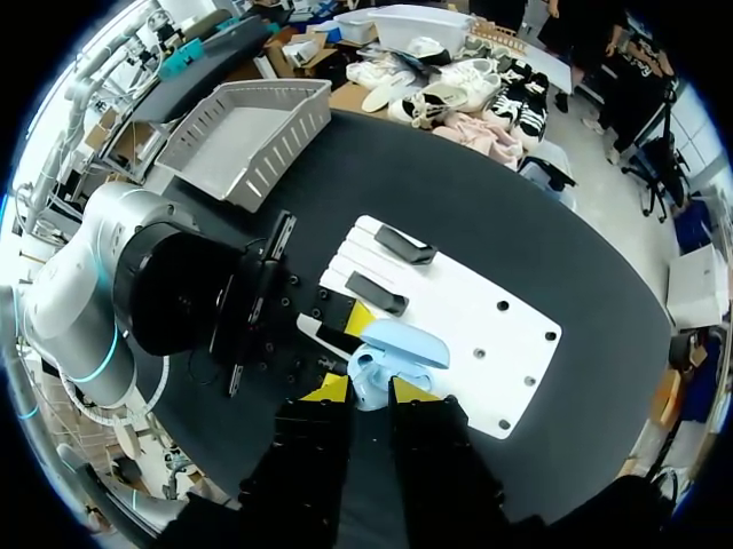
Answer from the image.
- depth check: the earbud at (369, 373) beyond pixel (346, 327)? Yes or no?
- No.
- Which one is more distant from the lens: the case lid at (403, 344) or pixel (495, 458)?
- Pixel (495, 458).
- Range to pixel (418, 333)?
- 11.4 centimeters.
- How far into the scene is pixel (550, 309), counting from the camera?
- 24.9 centimeters.
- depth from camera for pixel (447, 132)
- 51.6 centimeters.
